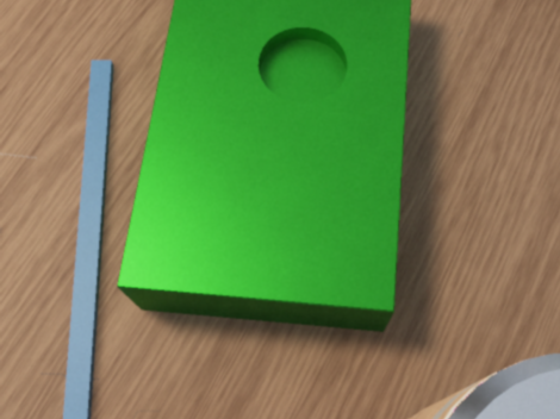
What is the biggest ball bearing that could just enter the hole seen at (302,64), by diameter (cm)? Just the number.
3.6
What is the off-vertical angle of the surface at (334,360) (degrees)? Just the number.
90
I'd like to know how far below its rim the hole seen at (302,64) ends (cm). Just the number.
0.7
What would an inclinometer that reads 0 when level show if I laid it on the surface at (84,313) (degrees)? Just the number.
0
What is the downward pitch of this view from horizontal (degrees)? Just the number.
67
